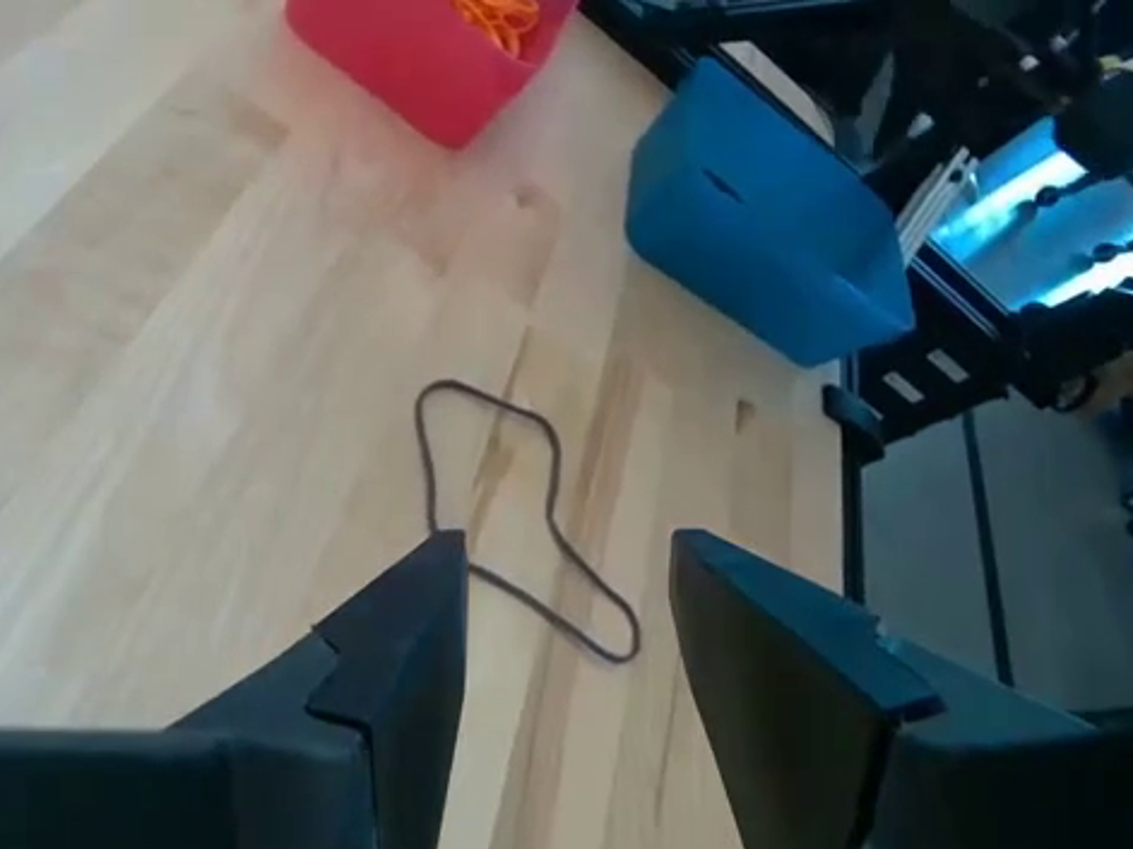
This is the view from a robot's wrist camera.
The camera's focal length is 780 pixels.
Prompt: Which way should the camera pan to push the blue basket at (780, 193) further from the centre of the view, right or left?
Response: left

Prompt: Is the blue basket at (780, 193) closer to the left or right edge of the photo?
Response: right

